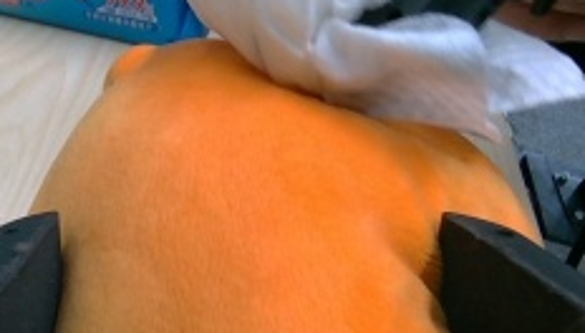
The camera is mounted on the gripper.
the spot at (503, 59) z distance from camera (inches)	4.8
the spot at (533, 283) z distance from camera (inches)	3.1
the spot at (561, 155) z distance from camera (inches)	61.8
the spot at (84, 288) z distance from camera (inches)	3.2
